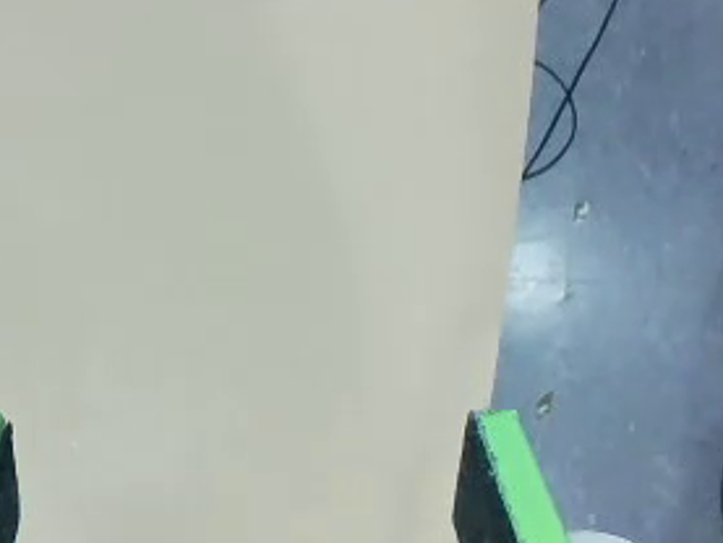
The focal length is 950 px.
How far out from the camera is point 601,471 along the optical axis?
5.427 ft

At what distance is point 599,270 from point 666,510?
0.496 m

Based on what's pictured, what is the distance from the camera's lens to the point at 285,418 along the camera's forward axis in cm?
61.3

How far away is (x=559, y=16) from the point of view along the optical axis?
1.459 meters

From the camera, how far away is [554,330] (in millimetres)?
1581

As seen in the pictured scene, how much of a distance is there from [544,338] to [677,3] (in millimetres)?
597

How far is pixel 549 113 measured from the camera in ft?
4.902

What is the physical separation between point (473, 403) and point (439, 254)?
0.105 m

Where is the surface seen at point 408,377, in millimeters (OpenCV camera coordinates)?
(31, 69, 614)

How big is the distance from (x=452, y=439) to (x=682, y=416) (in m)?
1.153

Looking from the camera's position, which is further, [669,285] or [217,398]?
[669,285]

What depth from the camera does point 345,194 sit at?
1.911 ft

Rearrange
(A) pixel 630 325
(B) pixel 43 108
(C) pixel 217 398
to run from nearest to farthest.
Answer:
1. (B) pixel 43 108
2. (C) pixel 217 398
3. (A) pixel 630 325

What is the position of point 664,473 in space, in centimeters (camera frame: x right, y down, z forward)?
(56.4, 37.3, 166.8)

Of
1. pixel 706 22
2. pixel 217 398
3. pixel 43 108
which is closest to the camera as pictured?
pixel 43 108

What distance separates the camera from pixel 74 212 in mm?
566

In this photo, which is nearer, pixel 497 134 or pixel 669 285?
pixel 497 134

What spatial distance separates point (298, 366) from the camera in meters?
0.605

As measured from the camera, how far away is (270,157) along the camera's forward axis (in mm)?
572

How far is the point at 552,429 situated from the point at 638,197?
0.422m

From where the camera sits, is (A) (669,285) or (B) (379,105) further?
(A) (669,285)

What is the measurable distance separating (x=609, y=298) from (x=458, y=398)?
1.022 metres

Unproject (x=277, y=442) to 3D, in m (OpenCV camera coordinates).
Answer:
(-0.053, 0.113, 0.616)
